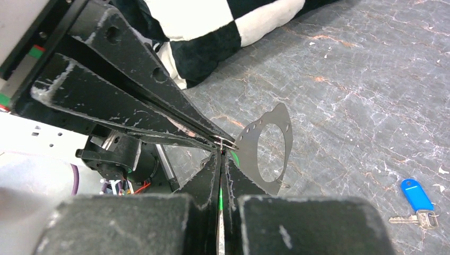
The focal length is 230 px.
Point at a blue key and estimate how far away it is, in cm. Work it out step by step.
Location: (417, 198)
Opposite edges: (409, 201), (424, 191)
Size in pixels = sqrt((424 - 409)^2 + (201 - 191)^2) = 18 px
Actual size ≈ 2.3 cm
Depth = focal length * actual size / size in pixels = 230 * 2.3 / 18 = 29.4 cm
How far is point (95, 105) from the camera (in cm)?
10.8
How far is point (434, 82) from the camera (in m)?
0.373
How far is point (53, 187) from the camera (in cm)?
50.8
